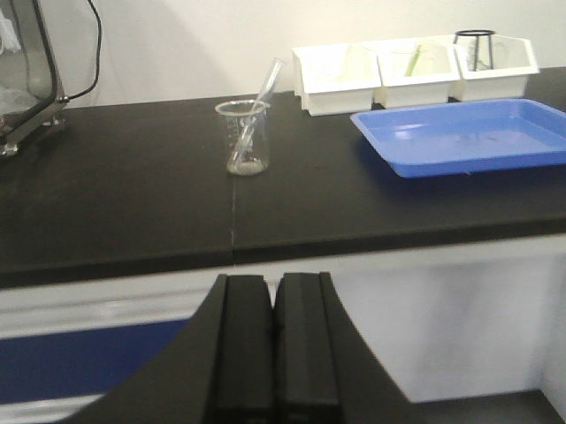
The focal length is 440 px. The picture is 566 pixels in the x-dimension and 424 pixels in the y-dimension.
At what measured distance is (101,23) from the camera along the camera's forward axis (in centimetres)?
105.0

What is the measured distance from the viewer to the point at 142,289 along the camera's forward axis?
49.5 cm

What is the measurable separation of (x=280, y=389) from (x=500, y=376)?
4.105 feet

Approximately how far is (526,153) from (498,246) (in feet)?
0.511

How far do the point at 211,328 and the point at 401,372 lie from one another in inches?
43.90

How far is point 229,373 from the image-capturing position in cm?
8.4

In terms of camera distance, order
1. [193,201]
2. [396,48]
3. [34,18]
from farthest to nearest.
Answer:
[396,48] > [34,18] > [193,201]

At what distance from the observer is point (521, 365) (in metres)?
1.100

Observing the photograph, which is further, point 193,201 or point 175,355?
point 193,201

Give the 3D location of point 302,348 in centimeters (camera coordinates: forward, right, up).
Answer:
(8.7, 0.6, -3.0)

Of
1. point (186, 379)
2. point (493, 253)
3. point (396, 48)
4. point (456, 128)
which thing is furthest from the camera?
point (396, 48)

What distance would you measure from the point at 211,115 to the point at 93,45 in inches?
14.65

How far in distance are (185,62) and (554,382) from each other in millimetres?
1201

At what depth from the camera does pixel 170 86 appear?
3.688ft

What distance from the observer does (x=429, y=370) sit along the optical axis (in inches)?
42.75

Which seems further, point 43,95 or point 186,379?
point 43,95

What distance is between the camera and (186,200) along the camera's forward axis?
0.587 m

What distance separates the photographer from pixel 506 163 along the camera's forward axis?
587 millimetres

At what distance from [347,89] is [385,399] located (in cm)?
84.6

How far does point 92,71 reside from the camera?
1.095 metres

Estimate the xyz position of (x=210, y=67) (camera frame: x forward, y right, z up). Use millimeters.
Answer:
(1112, -161, 330)

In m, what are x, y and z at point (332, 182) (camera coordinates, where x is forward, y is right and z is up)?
(0.606, 0.080, 0.020)

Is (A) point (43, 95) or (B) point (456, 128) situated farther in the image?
(A) point (43, 95)
